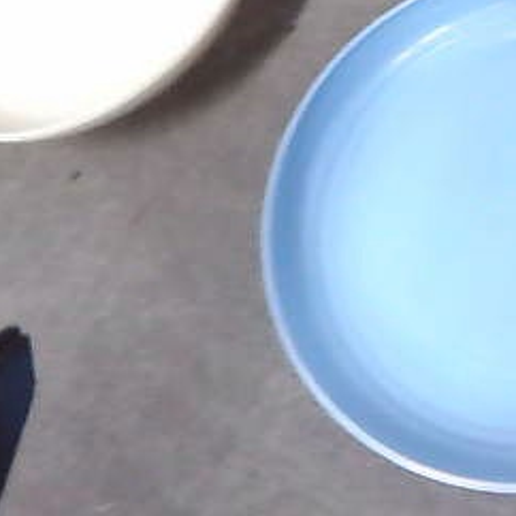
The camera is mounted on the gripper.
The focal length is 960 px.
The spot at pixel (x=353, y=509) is 0 cm above the table.
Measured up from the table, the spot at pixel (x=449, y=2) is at 2 cm.
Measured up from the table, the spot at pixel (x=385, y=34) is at 2 cm.
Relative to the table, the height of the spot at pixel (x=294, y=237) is 2 cm.
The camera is 35 cm above the table.
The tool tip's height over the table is 23 cm.
